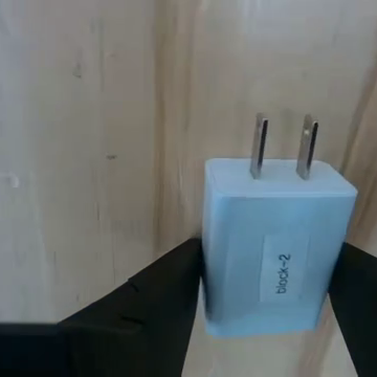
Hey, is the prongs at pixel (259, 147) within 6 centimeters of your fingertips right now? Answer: Yes
